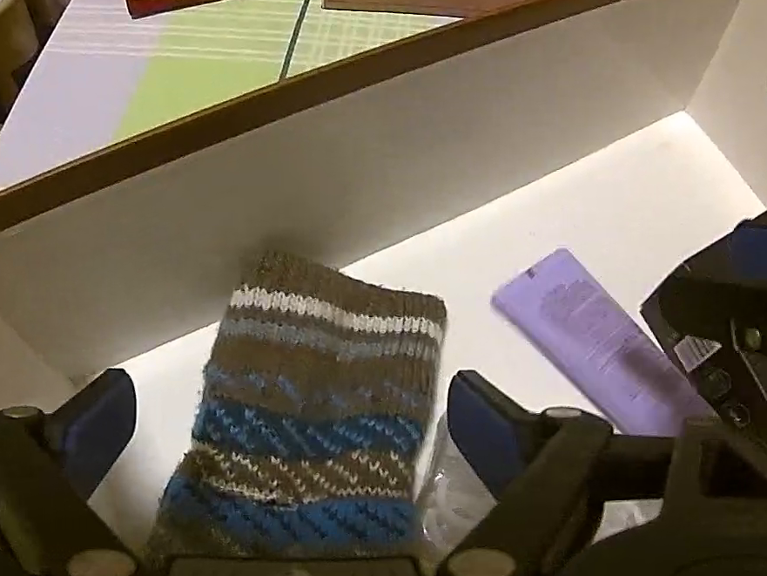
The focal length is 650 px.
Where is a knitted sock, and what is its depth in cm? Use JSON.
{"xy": [309, 411], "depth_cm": 21.1}
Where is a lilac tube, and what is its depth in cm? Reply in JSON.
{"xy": [595, 333], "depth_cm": 23.2}
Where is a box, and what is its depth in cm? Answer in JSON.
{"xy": [395, 124], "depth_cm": 20.1}
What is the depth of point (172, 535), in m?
0.188
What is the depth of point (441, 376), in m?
0.241
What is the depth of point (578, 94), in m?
0.239
